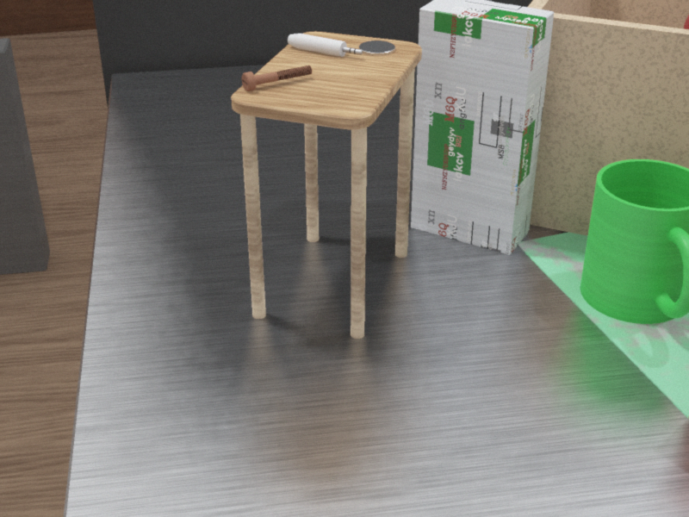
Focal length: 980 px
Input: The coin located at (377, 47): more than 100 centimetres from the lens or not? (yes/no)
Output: no
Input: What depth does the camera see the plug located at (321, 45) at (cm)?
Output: roughly 64.8 centimetres
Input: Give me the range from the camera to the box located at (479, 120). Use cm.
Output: roughly 70.6 centimetres
